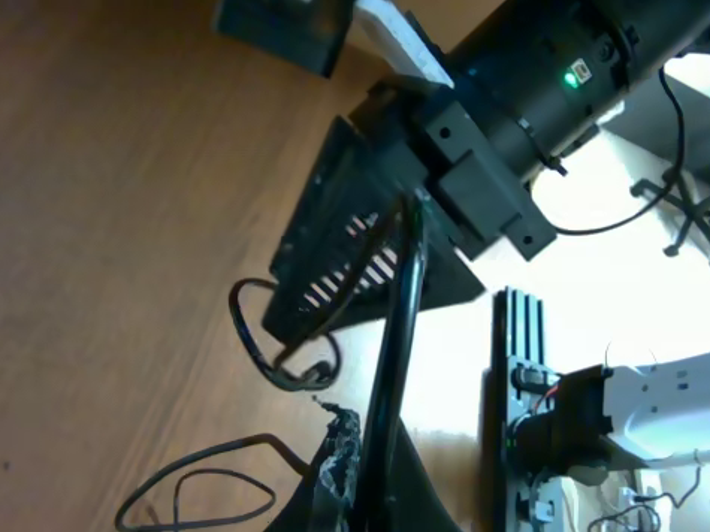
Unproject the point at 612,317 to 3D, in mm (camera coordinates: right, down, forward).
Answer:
(1021, 205, 1873)

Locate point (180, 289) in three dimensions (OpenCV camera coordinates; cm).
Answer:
(-17.2, 2.3, 48.7)

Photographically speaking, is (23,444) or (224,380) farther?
(224,380)

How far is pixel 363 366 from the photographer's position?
518 mm

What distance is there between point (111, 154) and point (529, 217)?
19.86 inches

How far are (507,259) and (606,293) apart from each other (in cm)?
150.3

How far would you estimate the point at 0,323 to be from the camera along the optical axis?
1.375 ft

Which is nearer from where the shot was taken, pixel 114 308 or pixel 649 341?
pixel 114 308

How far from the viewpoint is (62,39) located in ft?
1.892

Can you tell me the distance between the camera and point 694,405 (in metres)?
0.328

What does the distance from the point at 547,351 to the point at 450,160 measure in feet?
1.678

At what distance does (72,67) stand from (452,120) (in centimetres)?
58.1

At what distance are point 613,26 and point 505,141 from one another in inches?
1.95

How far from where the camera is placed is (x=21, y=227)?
1.514 feet

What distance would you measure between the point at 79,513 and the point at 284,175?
0.393m

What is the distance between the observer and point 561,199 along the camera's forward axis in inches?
83.66

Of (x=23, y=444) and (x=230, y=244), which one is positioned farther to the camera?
(x=230, y=244)

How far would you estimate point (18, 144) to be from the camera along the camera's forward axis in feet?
1.636

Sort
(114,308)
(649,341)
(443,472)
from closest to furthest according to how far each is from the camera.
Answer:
(114,308) → (443,472) → (649,341)

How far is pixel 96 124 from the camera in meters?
0.540

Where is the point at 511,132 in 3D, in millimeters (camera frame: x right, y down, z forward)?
(53, -45, 161)

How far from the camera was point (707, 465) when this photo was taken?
1.538 metres

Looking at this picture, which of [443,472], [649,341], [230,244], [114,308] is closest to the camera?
[114,308]
